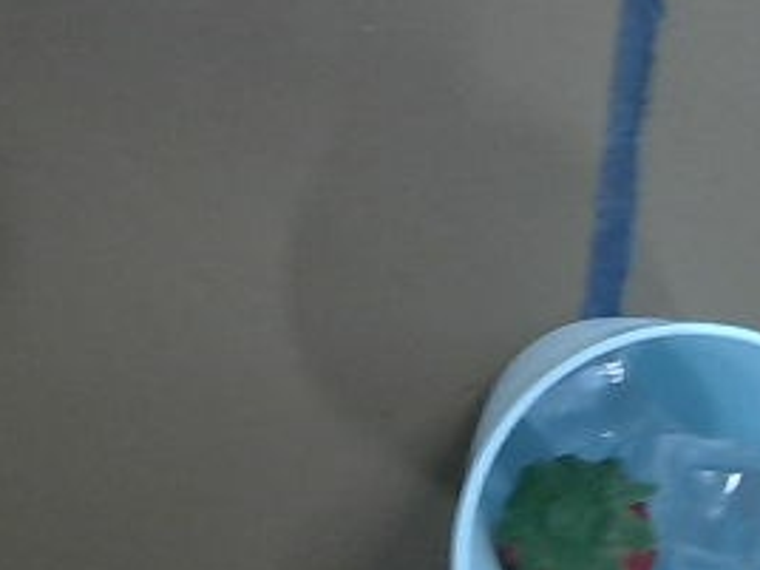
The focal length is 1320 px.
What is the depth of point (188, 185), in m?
0.28
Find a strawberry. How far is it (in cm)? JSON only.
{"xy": [577, 537], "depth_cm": 27.6}
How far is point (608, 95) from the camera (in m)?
0.29
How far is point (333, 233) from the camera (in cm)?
28.7
